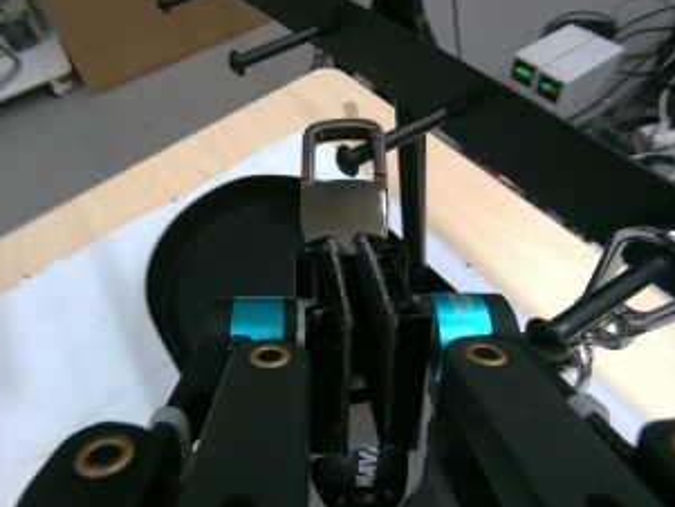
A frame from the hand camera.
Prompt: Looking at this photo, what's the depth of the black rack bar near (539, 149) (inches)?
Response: around 5.0 in

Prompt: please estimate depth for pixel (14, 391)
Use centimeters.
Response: around 30.1 cm

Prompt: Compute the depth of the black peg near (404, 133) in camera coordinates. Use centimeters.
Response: around 13.5 cm

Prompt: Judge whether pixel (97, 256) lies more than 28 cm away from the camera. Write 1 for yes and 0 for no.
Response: 1

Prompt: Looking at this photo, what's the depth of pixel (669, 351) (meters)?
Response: around 0.307 m

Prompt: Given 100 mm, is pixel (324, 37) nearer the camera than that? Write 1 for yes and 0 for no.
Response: 0

